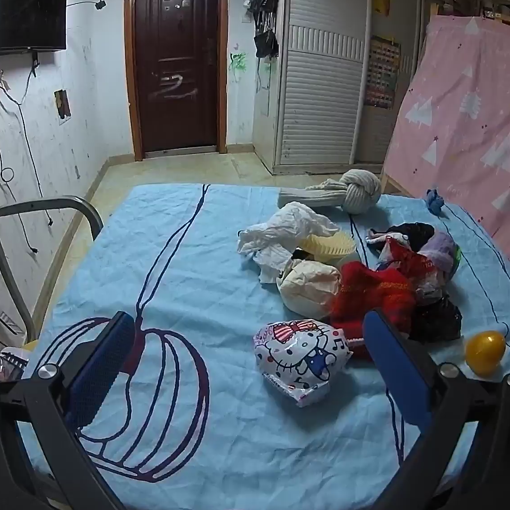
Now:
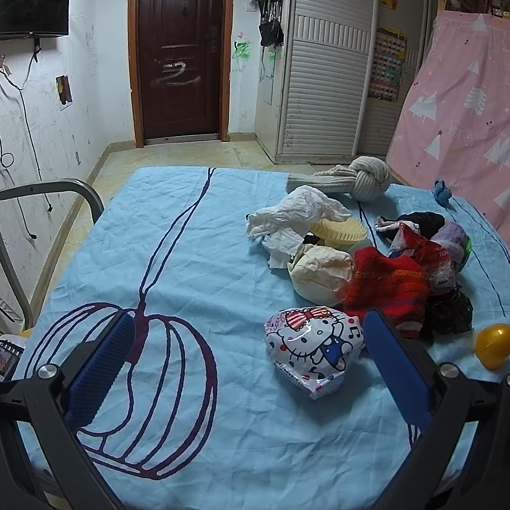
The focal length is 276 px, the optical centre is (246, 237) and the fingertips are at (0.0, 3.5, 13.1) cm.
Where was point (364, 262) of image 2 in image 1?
[349, 276]
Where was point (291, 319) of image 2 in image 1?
[279, 332]
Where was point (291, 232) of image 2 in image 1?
[281, 248]
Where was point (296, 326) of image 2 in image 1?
[283, 339]
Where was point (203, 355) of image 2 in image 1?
[196, 366]
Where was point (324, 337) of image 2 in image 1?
[308, 349]
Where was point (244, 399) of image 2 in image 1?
[234, 407]
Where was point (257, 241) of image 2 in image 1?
[248, 257]
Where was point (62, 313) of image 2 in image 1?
[63, 327]
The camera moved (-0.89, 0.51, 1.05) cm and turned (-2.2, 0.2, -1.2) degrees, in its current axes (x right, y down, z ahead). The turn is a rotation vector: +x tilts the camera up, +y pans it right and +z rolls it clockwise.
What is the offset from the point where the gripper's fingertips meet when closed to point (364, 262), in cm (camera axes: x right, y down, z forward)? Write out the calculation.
Same point in image 1: (349, 276)
Lens distortion: too large to triangulate
Estimated depth ≈ 18.4 cm
Right of the camera ≈ 8.4 cm
Down from the camera ≈ 1.8 cm
Offset = (right, down, depth) - fingertips = (8.4, 1.8, 18.4) - (0.0, 3.5, 13.1) = (8.4, -1.7, 5.3) cm
Between the fingers? no
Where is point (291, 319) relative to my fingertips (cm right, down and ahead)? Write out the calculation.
Same point in image 1: (279, 332)
Lens distortion: too large to triangulate
Estimated depth ≈ 16.9 cm
Right of the camera ≈ 2.9 cm
Down from the camera ≈ 5.3 cm
Offset = (right, down, depth) - fingertips = (2.9, 5.3, 16.9) - (0.0, 3.5, 13.1) = (2.9, 1.8, 3.8) cm
Between the fingers? no
